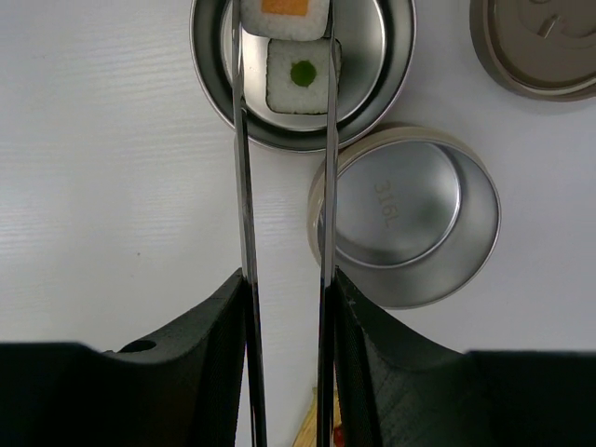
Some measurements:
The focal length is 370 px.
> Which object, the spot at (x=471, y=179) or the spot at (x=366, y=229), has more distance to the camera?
The spot at (x=366, y=229) is deeper.
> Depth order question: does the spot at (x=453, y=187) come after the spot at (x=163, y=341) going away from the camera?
yes
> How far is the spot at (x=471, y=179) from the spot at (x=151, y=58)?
That's roughly 21.4 cm.
